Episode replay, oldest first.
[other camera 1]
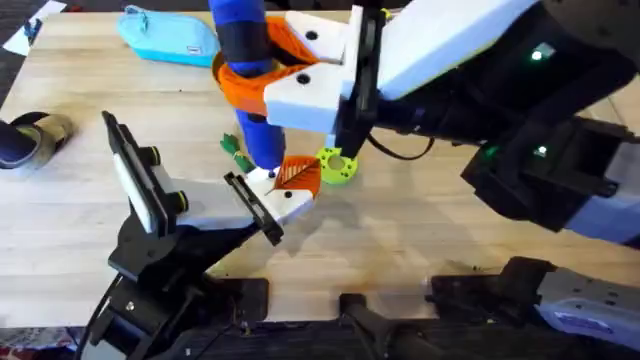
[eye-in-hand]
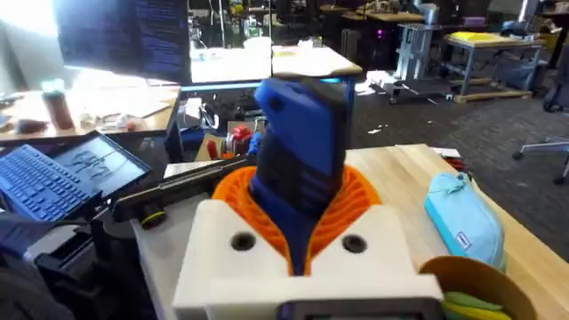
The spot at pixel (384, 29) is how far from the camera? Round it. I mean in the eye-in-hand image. Roughly 4.6 metres
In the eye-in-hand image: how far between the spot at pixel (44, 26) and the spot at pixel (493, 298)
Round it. Roughly 3.1 metres
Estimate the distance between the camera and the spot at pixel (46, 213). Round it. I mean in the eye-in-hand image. Roughly 0.7 metres
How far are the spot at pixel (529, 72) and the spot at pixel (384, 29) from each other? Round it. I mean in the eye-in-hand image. Roughly 1.8 metres
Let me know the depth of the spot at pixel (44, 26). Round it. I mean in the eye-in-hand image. Roughly 2.4 metres
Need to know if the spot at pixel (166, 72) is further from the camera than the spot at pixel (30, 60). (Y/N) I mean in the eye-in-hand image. N
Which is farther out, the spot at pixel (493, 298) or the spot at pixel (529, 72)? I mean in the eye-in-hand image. The spot at pixel (529, 72)
